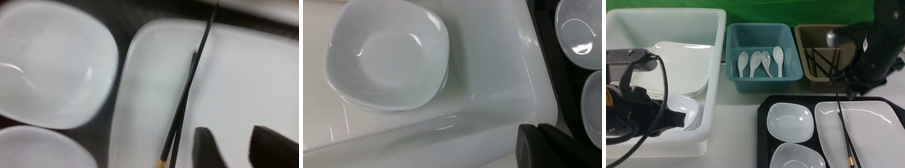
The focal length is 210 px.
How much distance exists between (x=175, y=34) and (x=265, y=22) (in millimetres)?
118

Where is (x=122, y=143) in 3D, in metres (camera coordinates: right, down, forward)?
(-0.039, 0.068, 0.260)

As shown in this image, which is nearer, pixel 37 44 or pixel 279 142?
pixel 279 142

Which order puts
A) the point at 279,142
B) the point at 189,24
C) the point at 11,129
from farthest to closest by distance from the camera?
the point at 189,24 → the point at 11,129 → the point at 279,142

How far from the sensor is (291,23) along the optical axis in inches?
10.85

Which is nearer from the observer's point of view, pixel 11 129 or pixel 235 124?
pixel 11 129

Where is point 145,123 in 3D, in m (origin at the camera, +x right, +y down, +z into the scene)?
(-0.010, 0.044, 0.263)

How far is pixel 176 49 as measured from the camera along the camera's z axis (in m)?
0.257

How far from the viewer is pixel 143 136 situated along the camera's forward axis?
265 millimetres

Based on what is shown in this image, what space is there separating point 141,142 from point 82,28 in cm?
15.2

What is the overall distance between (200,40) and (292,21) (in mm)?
128

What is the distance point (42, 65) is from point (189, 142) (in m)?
0.196

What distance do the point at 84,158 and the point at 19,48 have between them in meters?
0.139

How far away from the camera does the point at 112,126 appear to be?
0.255 m

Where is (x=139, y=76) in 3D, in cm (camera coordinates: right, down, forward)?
(-1.7, -1.3, 25.3)

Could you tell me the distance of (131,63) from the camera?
0.247 meters

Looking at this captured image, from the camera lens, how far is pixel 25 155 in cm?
23.4

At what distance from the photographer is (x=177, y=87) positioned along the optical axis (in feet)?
0.864

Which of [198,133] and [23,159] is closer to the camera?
[198,133]

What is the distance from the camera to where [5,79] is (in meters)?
0.212

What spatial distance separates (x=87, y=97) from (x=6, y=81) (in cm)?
8.0

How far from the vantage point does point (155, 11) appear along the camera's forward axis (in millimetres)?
253

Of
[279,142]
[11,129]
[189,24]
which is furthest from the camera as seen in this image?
[189,24]
